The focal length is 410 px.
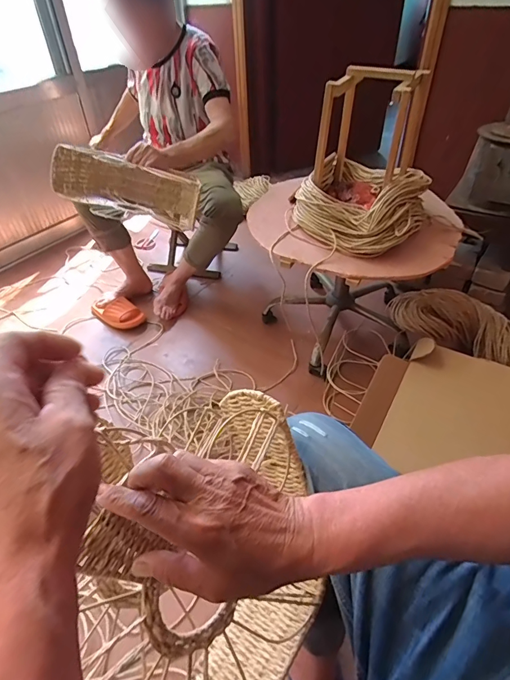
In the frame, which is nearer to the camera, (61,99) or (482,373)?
(482,373)

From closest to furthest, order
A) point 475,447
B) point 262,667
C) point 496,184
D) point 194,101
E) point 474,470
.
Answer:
1. point 474,470
2. point 262,667
3. point 475,447
4. point 496,184
5. point 194,101

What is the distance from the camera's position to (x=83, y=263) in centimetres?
167.9

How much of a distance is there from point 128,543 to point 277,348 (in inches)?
38.58

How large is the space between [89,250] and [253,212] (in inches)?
36.77

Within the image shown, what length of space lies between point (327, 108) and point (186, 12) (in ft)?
4.472

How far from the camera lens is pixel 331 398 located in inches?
43.10

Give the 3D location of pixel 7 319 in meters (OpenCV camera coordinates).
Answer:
(-0.865, -0.072, 1.419)

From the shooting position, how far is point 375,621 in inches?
15.72

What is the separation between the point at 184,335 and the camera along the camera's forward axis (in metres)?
1.357

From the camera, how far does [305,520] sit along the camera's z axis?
33.0 cm

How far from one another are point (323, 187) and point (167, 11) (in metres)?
0.623

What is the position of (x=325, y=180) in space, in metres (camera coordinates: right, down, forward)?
(0.177, -0.402, 1.028)

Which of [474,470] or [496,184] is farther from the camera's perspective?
[496,184]

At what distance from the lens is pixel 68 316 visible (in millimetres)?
1421

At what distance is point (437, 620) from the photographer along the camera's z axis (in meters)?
0.384

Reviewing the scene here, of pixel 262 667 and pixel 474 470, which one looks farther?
pixel 262 667

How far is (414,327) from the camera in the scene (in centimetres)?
113.0

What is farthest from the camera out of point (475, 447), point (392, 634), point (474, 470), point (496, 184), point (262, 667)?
point (496, 184)

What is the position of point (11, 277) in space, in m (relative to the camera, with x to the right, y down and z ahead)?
(-1.007, -0.260, 1.683)

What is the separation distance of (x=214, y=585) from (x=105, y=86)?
2.036 metres

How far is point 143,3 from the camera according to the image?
104.9 centimetres

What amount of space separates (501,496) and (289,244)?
2.460 ft
